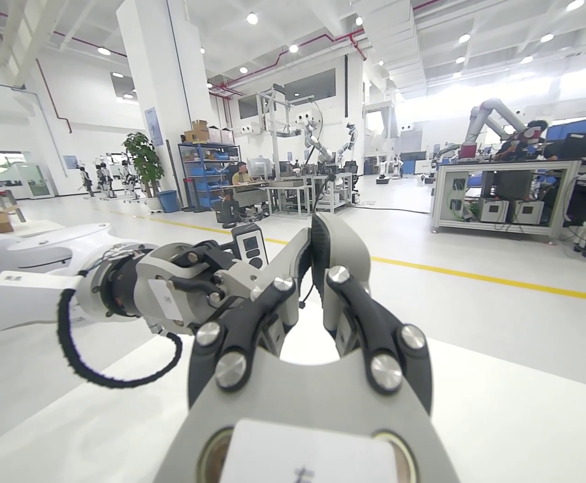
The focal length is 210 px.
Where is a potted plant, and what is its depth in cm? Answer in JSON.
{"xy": [139, 146], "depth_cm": 400.9}
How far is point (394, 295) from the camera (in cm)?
162.9
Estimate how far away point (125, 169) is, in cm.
551.0
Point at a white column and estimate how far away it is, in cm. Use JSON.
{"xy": [161, 44], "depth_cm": 357.9}
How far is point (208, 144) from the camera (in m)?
4.140
